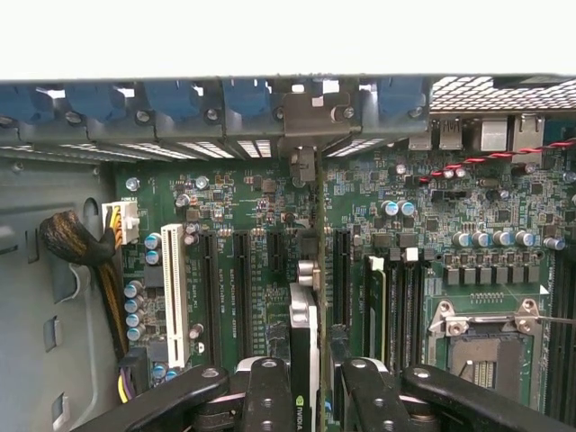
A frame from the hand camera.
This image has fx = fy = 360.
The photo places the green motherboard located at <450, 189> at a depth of 0.218 m.
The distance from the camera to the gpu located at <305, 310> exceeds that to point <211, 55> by 0.094 m.
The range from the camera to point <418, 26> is 0.064 m.
